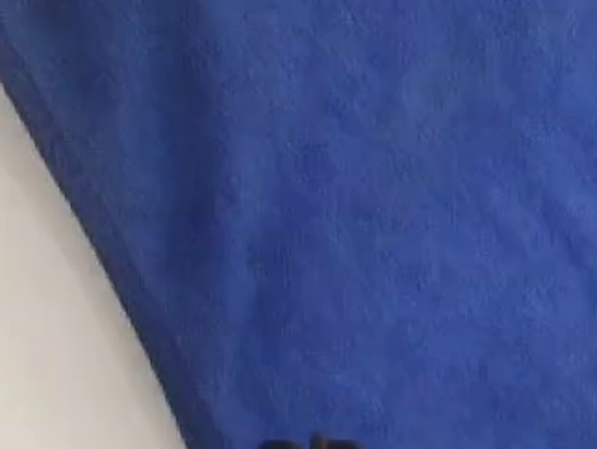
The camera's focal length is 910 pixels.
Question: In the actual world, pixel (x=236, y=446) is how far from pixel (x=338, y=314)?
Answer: 0.051 m

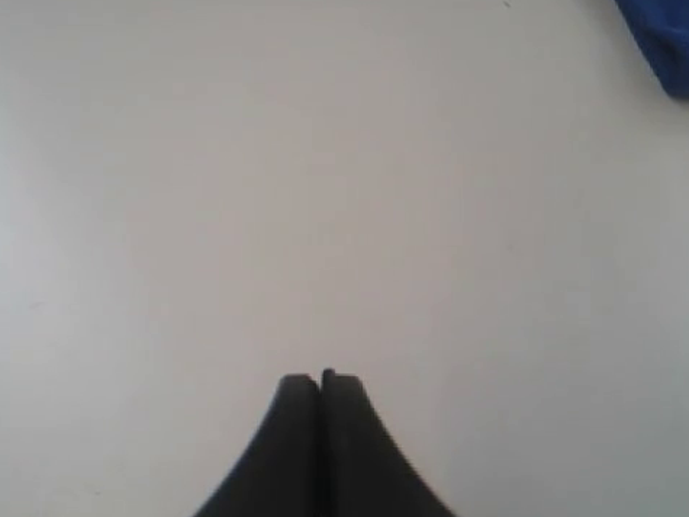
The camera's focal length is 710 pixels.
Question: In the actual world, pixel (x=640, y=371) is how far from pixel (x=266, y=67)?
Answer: 0.233 m

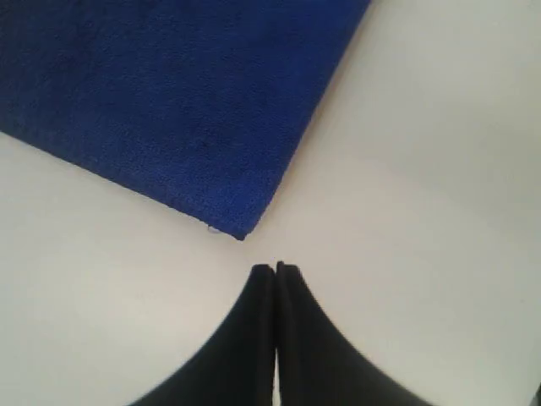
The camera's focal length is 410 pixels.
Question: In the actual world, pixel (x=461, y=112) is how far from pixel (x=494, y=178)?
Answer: 0.042 m

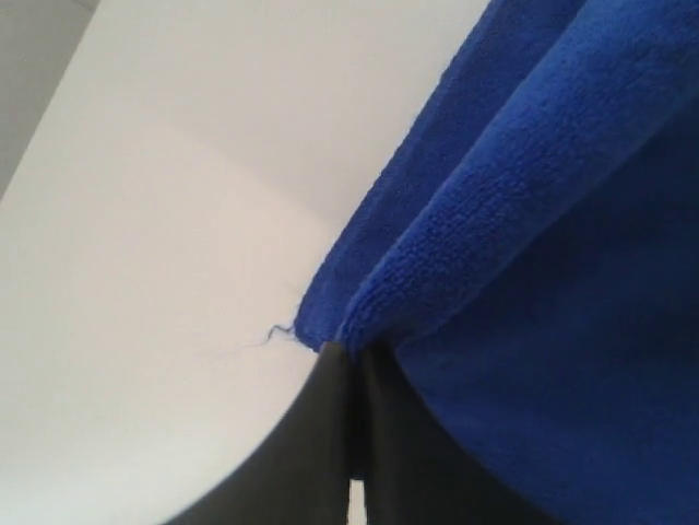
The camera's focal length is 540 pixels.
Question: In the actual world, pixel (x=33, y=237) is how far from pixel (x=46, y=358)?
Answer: 0.073 m

